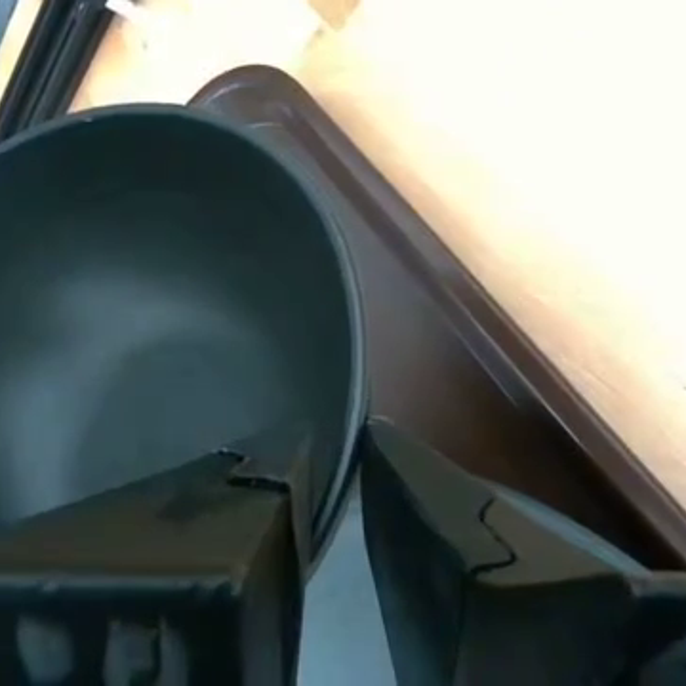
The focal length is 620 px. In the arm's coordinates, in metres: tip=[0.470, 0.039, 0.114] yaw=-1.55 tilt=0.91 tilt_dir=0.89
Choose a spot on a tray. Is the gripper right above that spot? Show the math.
Tray: at (467, 383)
Going straight down, the gripper lands at: (551, 458)
Error right in the image ≈ -0.027 m
Error up in the image ≈ 0.026 m
Image right, in the arm's axes = (cos(yaw), sin(yaw)) = (cos(-1.55), sin(-1.55)) = (0.021, -1.000)
Image up, in the arm's axes = (-sin(yaw), cos(yaw)) = (1.000, 0.021)
Move = error right · image right + error up · image up = -0.027 · (0.021, -1.000) + 0.026 · (1.000, 0.021) = (0.025, 0.028) m
Target = tip + move = (0.470, 0.039) + (0.025, 0.028) = (0.495, 0.067) m
Distance to move = √(0.025² + 0.028²) = 0.038 m
Lined up (within 0.02 m)? 0.038 ≥ 0.02, so no
